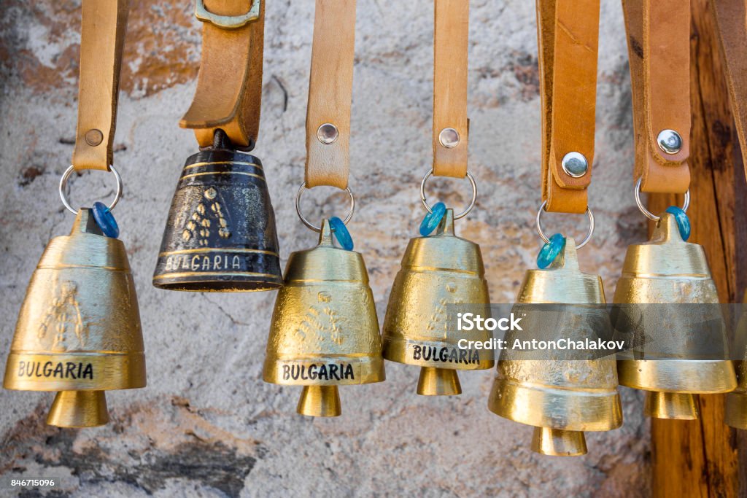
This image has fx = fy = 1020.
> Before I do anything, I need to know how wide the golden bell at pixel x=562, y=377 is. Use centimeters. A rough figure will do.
Approx. 5 centimeters.
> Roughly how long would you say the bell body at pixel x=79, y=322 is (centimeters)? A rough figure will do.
Approx. 9 centimeters.
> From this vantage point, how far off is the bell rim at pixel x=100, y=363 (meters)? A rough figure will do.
Approx. 0.40 meters.
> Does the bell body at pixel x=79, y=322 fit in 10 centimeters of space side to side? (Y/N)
Y.
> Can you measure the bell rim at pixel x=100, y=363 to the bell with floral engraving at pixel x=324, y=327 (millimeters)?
Approx. 89 millimeters.
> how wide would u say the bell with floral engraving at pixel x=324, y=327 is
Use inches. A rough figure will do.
Approx. 2 inches.
